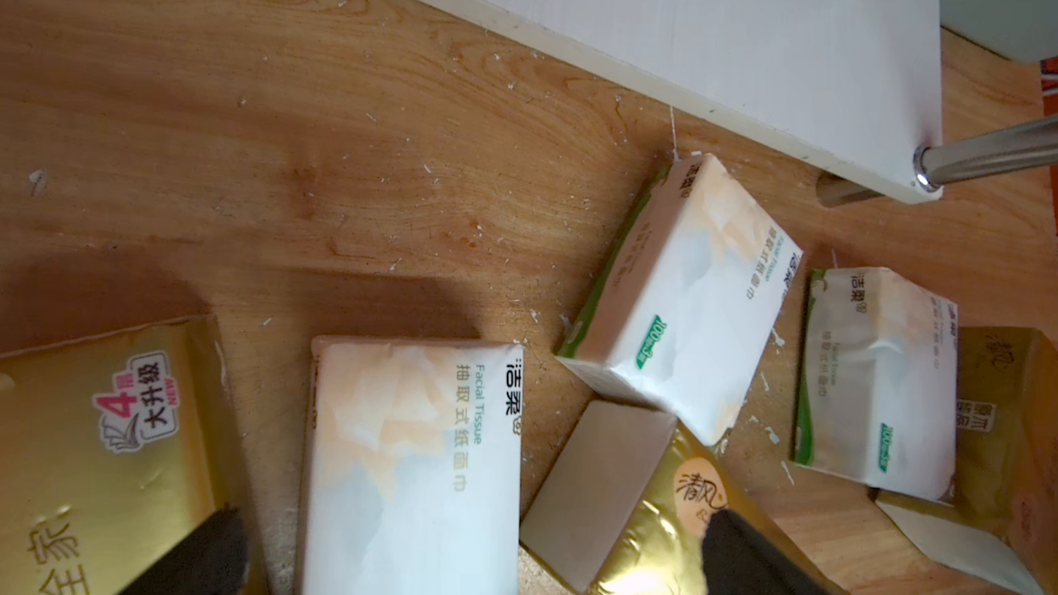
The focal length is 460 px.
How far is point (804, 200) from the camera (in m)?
0.36
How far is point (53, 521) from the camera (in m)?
0.12
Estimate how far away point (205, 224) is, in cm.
21.0
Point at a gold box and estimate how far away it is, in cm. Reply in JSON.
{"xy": [14, 477], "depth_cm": 12.3}
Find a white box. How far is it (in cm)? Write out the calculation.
Location: (407, 513)
Edge pixels: (300, 514), (519, 522)
Size in pixels = √((519 − 300)² + (522 − 514)²) = 219 px
True size ≈ 8.8 cm
Depth = focal length × true size / size in pixels = 460 × 8.8 / 219 = 18.5 cm
